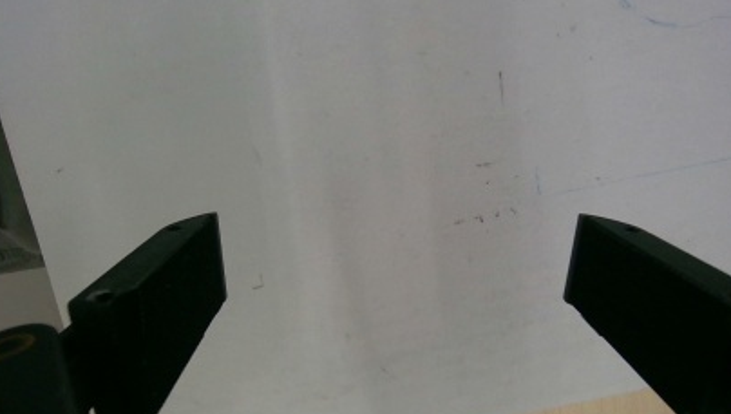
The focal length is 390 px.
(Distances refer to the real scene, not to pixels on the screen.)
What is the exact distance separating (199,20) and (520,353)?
0.233 meters

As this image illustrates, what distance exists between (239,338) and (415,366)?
0.307 ft

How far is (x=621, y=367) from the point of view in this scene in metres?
0.220

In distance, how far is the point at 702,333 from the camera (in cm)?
6.5

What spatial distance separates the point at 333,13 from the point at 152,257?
15.2cm

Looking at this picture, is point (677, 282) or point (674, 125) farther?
point (674, 125)

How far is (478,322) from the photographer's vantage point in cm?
21.0

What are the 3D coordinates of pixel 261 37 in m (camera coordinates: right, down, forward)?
(-0.049, -0.080, 0.183)

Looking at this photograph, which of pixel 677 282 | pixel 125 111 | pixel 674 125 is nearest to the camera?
pixel 677 282

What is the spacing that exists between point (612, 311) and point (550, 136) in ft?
0.441

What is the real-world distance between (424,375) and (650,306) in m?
0.155

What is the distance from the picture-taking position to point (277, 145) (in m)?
0.190

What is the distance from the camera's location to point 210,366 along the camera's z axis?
0.201 meters

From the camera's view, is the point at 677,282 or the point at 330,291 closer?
the point at 677,282

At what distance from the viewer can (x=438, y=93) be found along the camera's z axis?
0.632 ft

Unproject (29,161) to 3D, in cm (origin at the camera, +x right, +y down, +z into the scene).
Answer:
(-15.9, -2.1, 18.1)

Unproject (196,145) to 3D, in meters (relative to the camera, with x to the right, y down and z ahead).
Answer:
(-0.081, -0.029, 0.187)

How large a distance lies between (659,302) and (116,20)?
223 millimetres

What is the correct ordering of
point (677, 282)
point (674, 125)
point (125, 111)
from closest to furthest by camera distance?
point (677, 282) < point (125, 111) < point (674, 125)

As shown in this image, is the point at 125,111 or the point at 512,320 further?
the point at 512,320

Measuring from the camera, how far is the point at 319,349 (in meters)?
0.205

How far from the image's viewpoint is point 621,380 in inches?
8.70

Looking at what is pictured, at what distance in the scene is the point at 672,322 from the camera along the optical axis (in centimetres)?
7.1
